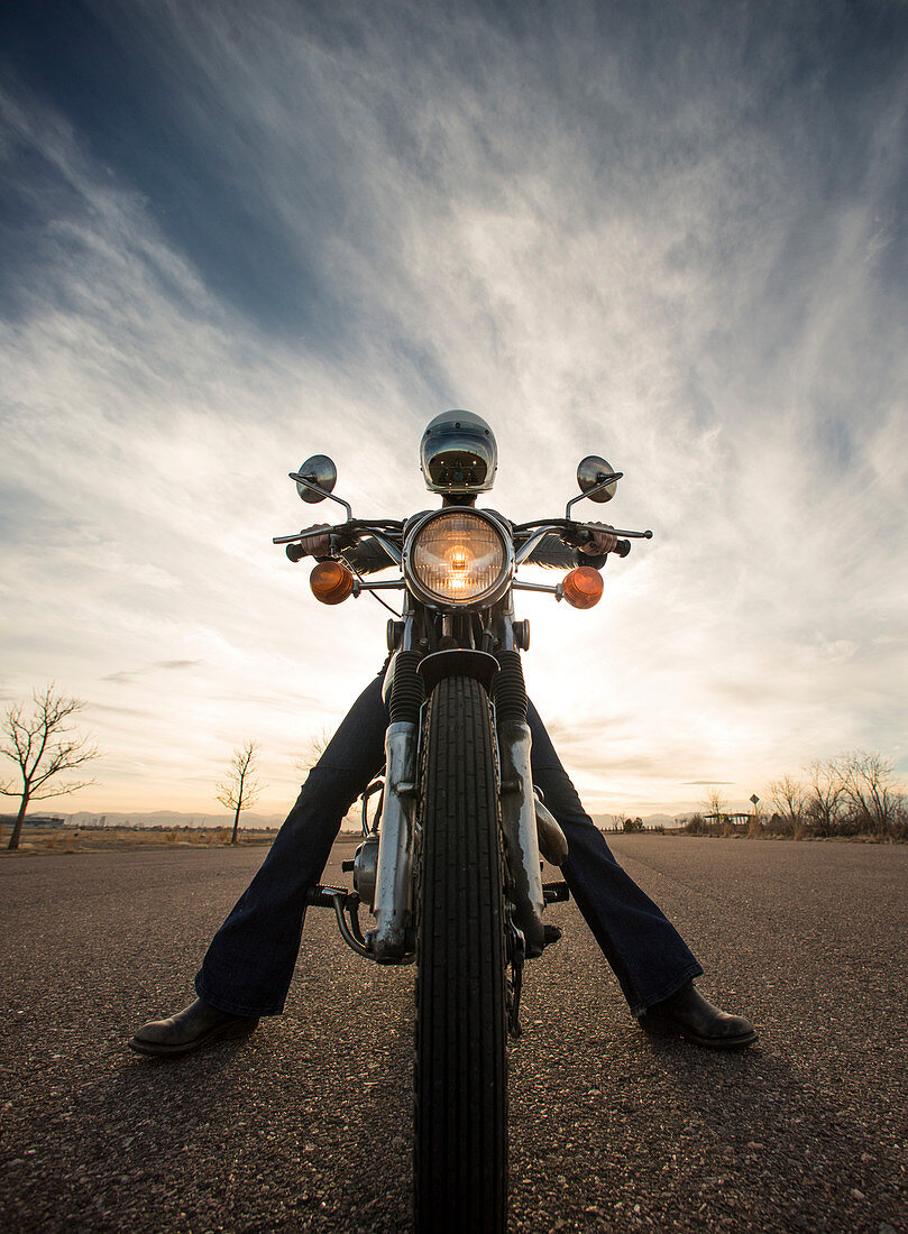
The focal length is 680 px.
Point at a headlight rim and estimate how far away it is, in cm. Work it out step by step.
Position in the image: (475, 600)
Edge pixels: (403, 565), (513, 558)
Span in pixels = √((513 − 403)² + (565 − 558)²) = 110 px
Actual span ≈ 19.7 cm
Depth = focal length × actual span / span in pixels = 680 × 19.7 / 110 = 121.8 cm
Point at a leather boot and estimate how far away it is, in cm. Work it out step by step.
Position in the image: (189, 1031)
Edge pixels: (127, 1043), (256, 1016)
Span in pixels = √((256 − 127)² + (1043 − 1016)²) = 132 px
Actual span ≈ 24.7 cm
Depth = focal length × actual span / span in pixels = 680 × 24.7 / 132 = 127.2 cm
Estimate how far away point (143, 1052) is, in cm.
123.9
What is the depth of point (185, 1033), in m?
1.277
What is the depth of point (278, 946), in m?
1.350
